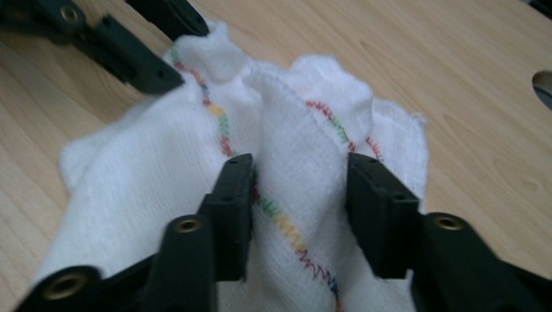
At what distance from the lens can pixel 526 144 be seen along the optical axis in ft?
0.59

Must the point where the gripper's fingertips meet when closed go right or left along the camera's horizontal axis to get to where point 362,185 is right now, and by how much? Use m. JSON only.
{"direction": "right", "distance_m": 0.017}

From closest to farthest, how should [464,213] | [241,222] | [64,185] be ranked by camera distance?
[241,222]
[64,185]
[464,213]

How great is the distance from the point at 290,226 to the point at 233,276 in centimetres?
2.3

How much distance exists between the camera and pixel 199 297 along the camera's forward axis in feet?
0.15

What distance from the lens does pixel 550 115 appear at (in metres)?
0.20

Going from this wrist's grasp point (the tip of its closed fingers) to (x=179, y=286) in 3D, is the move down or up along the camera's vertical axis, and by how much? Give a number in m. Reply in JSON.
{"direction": "down", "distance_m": 0.016}

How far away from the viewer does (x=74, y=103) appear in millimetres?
145

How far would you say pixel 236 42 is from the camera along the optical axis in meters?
0.18

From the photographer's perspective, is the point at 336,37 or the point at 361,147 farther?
the point at 336,37

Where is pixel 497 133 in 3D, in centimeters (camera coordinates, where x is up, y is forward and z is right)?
(1.5, 18.2, 14.4)

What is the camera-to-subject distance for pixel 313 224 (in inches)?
3.42

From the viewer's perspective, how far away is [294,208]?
87mm

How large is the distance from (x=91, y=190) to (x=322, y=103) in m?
0.10

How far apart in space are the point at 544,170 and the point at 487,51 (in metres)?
0.10

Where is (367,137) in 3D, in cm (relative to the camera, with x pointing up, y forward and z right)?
(1.0, 14.9, 4.9)

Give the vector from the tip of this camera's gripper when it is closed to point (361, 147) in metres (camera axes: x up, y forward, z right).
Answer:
(0.011, 0.028, 0.034)

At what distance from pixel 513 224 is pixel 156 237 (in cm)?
18.0

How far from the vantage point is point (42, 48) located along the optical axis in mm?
157

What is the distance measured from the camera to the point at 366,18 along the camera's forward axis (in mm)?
215

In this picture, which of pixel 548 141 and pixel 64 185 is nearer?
pixel 64 185

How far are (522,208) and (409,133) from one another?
0.07m

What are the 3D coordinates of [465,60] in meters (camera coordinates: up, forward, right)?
(0.072, 0.211, 0.142)

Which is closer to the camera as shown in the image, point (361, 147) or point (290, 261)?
point (290, 261)

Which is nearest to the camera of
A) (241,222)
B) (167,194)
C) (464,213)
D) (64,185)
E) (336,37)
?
(241,222)

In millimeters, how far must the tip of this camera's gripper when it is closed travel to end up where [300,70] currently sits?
66

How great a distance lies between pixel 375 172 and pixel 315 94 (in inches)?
2.56
